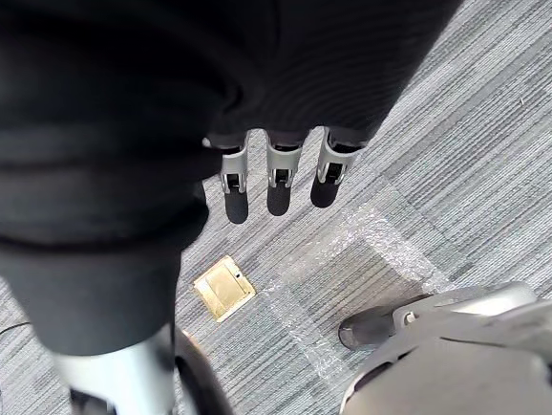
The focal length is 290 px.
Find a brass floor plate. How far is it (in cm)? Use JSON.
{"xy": [223, 288], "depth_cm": 61.3}
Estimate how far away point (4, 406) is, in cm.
72.8
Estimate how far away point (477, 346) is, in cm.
13.4
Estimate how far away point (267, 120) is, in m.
0.072
